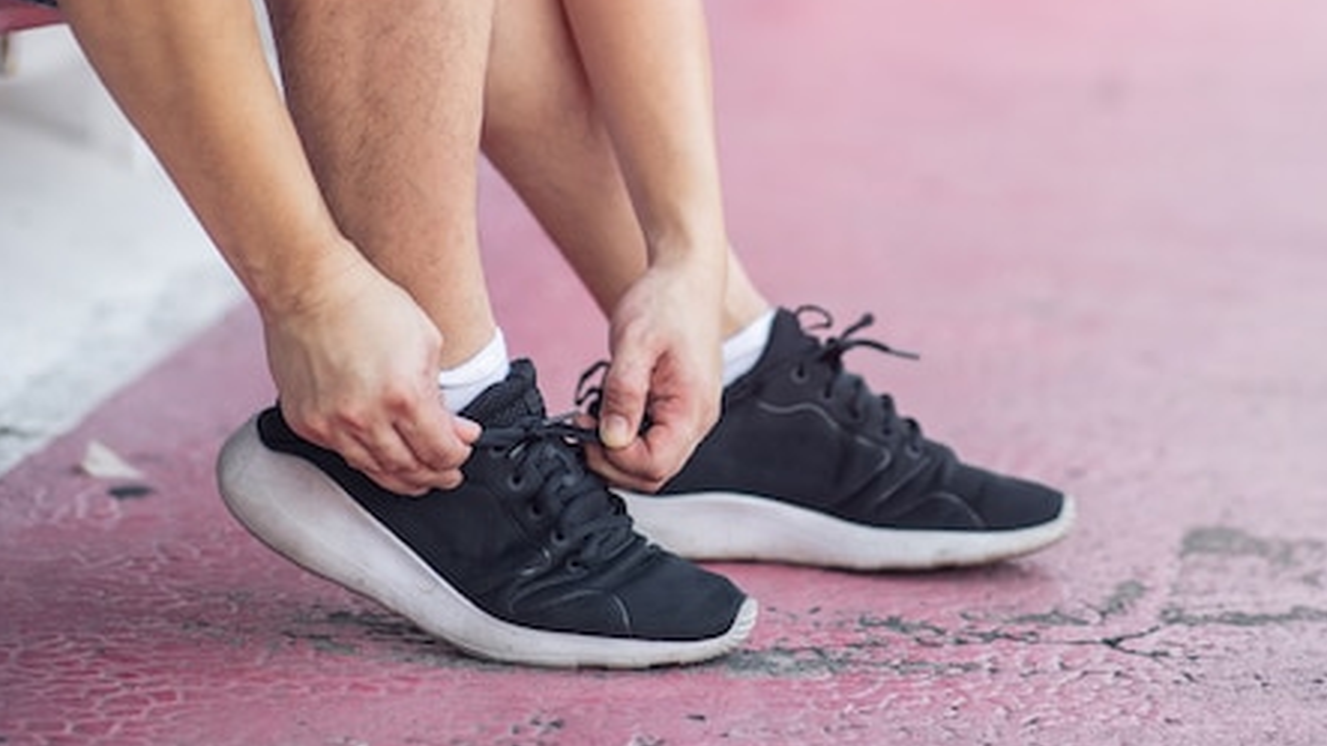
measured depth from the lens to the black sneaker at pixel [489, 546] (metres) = 1.80
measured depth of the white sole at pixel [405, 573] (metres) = 1.81
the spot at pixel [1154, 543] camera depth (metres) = 2.11
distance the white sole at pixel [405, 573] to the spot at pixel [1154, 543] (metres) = 0.50
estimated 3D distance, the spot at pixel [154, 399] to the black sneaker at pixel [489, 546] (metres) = 0.52
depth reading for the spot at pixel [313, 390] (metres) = 1.70
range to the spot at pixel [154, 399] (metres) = 2.26
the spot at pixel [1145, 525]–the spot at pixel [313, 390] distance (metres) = 0.63
